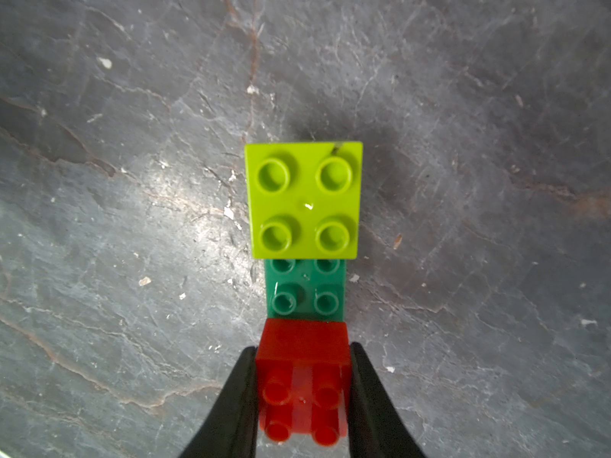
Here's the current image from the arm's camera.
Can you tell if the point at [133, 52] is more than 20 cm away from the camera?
nope

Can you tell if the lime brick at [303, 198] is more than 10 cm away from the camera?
nope

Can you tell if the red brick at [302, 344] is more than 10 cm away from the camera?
nope

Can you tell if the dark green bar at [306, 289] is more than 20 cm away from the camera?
nope

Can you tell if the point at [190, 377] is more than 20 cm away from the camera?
nope

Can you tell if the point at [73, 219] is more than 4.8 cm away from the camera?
yep

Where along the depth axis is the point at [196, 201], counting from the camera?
I'd estimate 11.2 cm.

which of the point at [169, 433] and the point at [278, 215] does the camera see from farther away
The more distant is the point at [169, 433].

